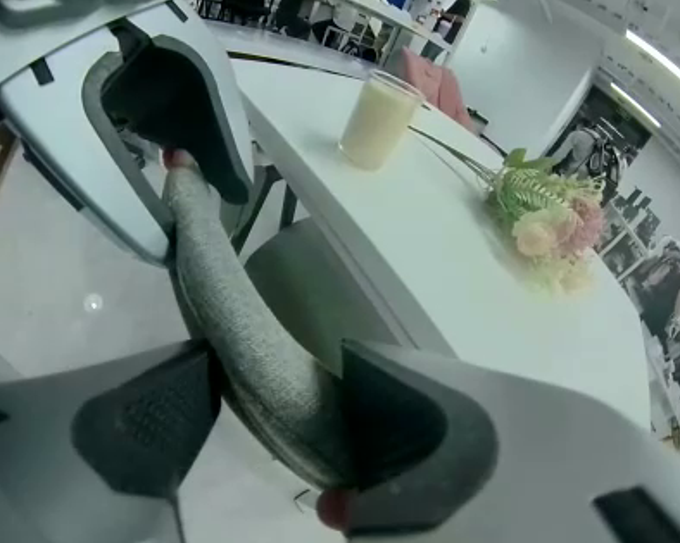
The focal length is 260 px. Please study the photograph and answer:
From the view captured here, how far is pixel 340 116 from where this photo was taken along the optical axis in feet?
0.997

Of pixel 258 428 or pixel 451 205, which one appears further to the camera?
pixel 451 205

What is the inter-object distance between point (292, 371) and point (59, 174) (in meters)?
0.107

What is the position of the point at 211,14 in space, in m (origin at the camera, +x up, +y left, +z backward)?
(3.177, 1.460, -1.969)

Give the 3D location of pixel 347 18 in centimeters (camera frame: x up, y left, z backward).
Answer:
(350.6, -31.7, -265.0)

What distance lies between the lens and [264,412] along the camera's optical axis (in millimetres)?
85

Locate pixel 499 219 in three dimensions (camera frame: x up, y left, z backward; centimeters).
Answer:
(5.1, -18.5, -28.5)

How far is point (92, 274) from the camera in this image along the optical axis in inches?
26.08

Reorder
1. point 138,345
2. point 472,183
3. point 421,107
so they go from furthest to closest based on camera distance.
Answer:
point 138,345, point 421,107, point 472,183

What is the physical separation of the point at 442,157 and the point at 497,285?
223 millimetres

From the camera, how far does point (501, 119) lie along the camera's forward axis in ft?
14.042

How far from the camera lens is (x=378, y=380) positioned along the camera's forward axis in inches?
3.03

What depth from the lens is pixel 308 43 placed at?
4.264ft

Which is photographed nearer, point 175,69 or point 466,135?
point 175,69

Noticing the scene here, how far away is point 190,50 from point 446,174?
0.316 meters

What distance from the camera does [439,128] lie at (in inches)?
19.16

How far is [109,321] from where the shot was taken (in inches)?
25.33

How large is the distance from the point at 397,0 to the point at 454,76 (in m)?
1.045

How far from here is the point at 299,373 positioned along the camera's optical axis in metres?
0.094

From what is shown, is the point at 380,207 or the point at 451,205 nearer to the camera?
the point at 380,207

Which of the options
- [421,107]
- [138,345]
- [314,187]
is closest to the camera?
[314,187]

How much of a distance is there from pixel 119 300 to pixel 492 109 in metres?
6.119

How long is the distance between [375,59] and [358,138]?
8.309 ft
